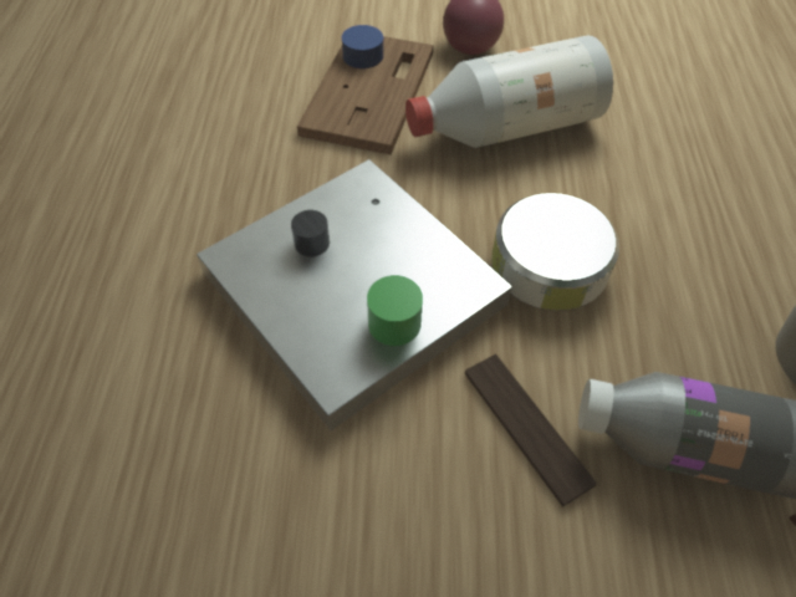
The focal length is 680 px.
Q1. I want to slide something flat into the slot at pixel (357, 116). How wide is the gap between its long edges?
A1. 1.1 cm

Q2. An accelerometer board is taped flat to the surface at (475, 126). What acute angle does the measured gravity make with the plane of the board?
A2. 6 degrees

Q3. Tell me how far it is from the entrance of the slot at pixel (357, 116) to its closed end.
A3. 0.4 cm

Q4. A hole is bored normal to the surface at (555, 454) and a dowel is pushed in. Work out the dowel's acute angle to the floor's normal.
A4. 0 degrees

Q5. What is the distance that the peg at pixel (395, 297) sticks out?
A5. 2.8 cm

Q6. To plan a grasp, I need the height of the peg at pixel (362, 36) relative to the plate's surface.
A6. 2.0 cm

